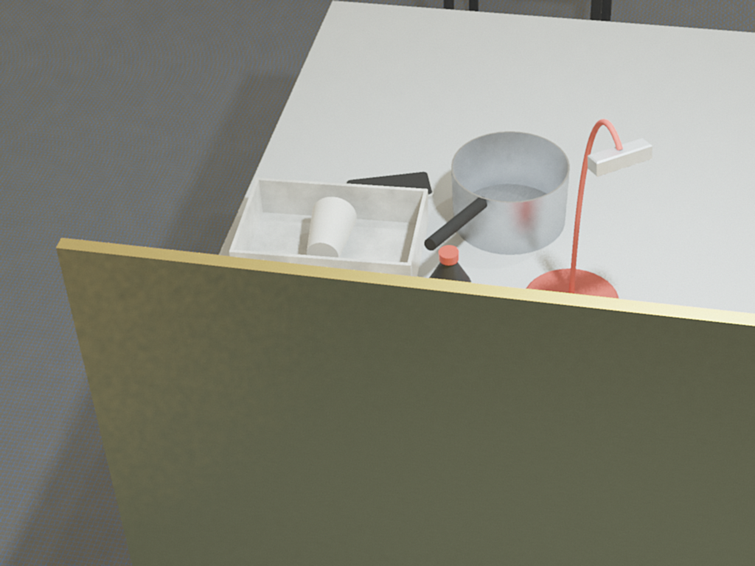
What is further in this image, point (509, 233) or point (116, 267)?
point (509, 233)

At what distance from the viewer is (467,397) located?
1.90 metres

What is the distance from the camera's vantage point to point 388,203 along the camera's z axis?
100.77 inches

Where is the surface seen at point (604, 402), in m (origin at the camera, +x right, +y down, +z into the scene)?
(0.284, 0.150, 1.857)

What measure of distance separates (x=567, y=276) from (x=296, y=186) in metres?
0.50

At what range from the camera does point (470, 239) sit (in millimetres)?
2527

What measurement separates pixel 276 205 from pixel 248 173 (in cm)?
124.9

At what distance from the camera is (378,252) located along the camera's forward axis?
99.41 inches

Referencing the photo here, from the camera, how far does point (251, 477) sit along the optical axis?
2103 mm

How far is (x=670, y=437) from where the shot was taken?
1.87m

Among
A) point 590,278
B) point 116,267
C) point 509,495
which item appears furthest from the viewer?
point 590,278

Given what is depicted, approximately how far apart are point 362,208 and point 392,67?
48.5cm

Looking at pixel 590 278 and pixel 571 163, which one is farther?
pixel 571 163

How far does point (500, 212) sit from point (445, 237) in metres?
0.15

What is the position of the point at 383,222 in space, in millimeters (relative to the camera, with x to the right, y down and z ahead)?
(10, -104, 2584)

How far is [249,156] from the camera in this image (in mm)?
3889

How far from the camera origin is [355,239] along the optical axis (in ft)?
8.38

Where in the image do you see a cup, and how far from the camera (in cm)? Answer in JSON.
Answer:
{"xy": [330, 227], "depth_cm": 247.3}
